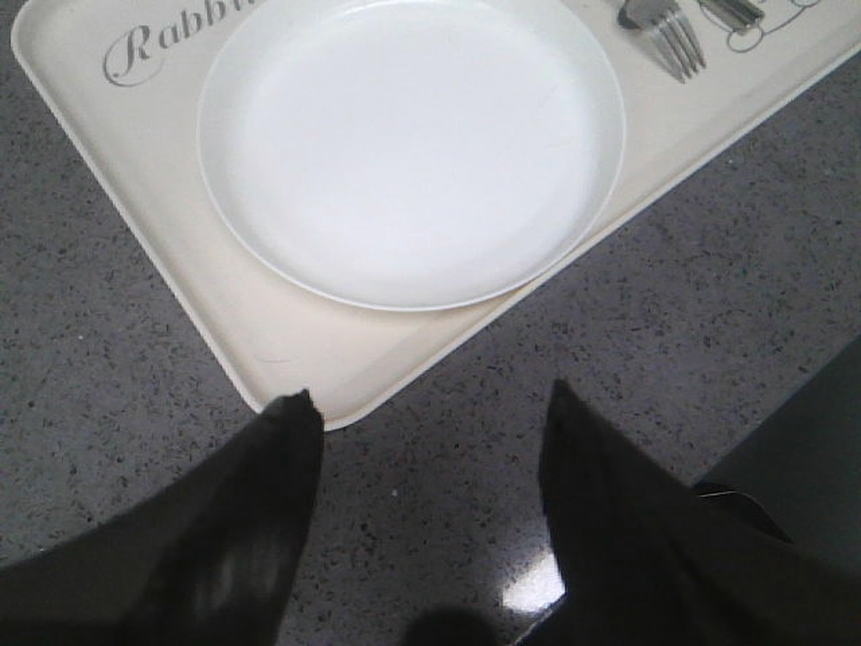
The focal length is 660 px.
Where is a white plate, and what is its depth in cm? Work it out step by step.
Position in the image: (408, 154)
Endpoints: (201, 155), (620, 155)
Size in the image = 620 - 201 = 419 px
Physical size: about 18.3 cm
Depth = focal length * physical size / size in the image = 660 * 18.3 / 419 = 28.8 cm
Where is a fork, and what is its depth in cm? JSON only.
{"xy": [680, 41], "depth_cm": 32.3}
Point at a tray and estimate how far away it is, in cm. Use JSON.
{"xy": [117, 67], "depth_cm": 32.7}
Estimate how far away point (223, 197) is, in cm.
28.3
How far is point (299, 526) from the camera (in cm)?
11.2
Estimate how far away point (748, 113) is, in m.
0.315
